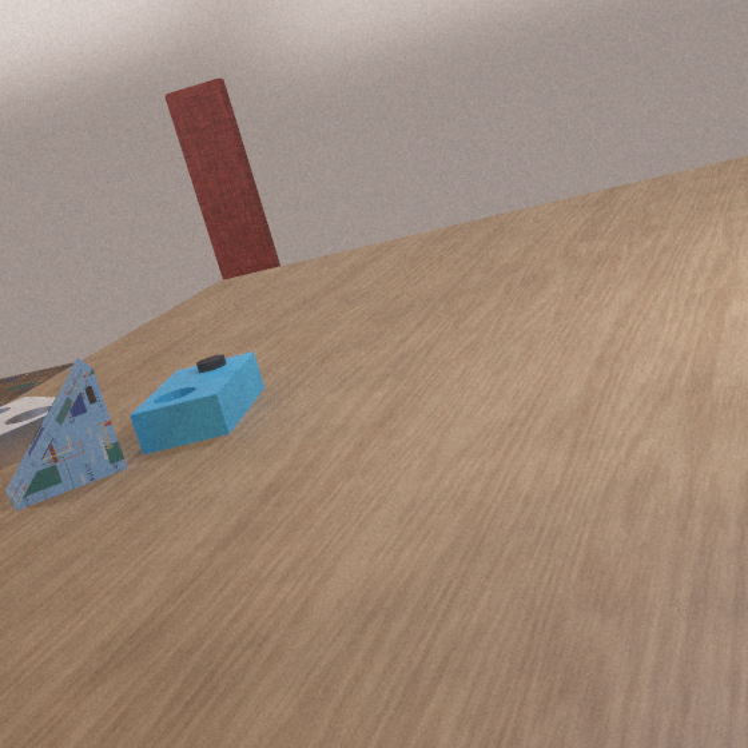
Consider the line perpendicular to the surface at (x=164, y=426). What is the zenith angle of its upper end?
90 degrees
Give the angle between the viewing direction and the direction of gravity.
77 degrees
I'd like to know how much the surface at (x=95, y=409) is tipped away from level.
90 degrees
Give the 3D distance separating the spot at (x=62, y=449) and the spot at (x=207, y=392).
98mm
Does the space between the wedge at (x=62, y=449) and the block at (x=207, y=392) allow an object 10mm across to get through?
yes
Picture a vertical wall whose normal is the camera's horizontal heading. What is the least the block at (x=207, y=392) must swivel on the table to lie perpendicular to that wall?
12 degrees
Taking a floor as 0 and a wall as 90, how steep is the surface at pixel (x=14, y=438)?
89 degrees
